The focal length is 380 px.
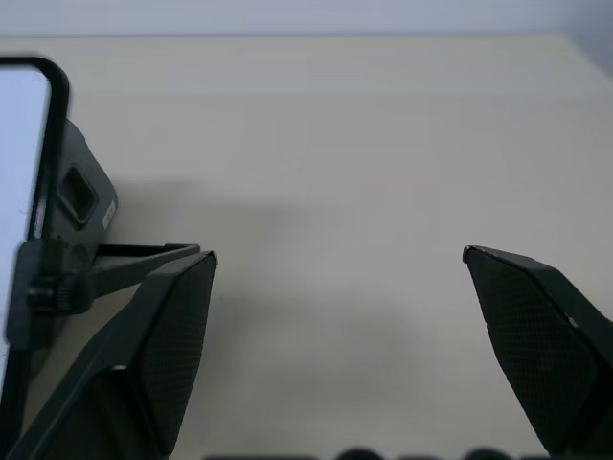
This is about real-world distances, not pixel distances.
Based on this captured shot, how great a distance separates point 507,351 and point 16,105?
162mm

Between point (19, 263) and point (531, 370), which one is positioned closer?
point (531, 370)

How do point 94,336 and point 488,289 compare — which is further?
point 488,289

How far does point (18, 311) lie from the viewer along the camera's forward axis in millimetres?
99

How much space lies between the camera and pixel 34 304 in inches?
3.88

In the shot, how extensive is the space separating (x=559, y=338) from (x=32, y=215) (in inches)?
5.52

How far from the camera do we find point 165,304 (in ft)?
0.225

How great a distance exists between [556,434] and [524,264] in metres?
0.032

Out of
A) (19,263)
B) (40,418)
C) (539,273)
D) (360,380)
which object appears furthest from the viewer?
(360,380)

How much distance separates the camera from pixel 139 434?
0.064 metres

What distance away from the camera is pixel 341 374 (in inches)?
6.31

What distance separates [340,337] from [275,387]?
1.42 inches

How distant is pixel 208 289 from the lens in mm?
96

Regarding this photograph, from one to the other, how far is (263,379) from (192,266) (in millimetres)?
93

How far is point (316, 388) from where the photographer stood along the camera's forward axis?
157 mm

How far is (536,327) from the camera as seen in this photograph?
0.235 feet

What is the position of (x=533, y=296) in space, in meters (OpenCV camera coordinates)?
(0.045, 0.013, 0.073)

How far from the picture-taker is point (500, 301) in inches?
3.36

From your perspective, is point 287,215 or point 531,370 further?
point 287,215

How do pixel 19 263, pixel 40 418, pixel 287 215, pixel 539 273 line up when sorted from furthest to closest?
pixel 287 215 > pixel 19 263 > pixel 539 273 > pixel 40 418

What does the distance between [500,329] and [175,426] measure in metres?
0.073

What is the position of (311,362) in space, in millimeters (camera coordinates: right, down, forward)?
(5, 58, 165)

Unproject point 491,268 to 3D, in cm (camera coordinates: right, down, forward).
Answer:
(4.5, 0.9, 8.9)
